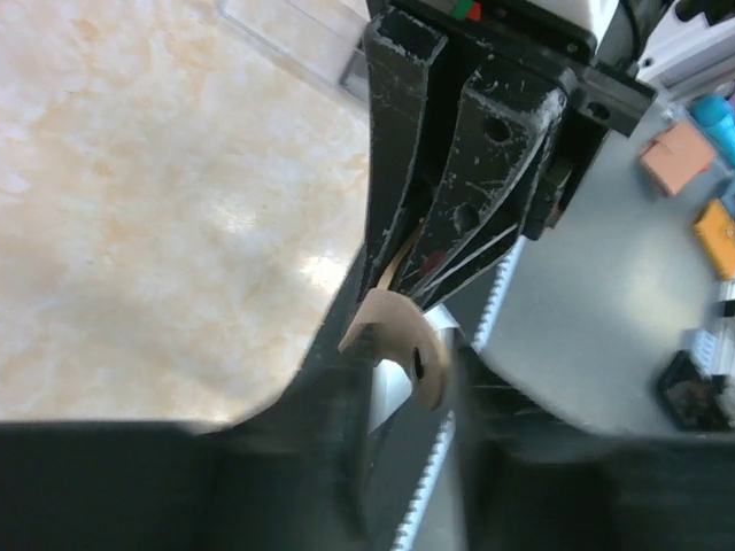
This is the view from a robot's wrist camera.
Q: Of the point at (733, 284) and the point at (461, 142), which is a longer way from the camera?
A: the point at (733, 284)
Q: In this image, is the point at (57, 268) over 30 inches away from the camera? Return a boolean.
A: false
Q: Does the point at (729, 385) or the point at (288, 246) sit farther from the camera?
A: the point at (729, 385)
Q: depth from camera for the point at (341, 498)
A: about 3.2 inches
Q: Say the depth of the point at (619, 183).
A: about 25.4 inches
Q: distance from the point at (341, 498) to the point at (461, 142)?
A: about 3.5 inches
